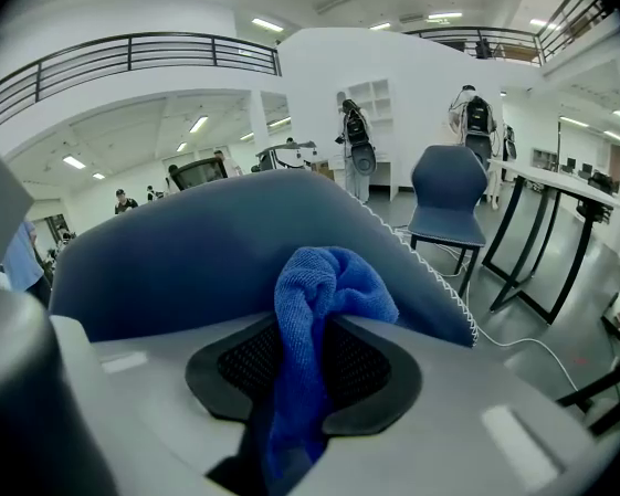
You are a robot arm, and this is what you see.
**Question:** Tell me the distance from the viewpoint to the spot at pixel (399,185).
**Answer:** 254 cm.

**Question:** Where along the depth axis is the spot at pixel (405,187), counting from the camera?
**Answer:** I'd say 251 cm.

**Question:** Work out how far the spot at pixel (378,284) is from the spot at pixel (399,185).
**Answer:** About 306 cm apart.

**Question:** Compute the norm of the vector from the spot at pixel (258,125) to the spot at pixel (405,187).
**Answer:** roughly 302 cm

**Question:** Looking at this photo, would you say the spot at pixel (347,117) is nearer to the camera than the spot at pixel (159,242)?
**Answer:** Nope.

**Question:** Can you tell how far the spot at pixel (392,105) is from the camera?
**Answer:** Maybe 187 cm.

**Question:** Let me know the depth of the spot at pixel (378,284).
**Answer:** 10 cm, roughly.

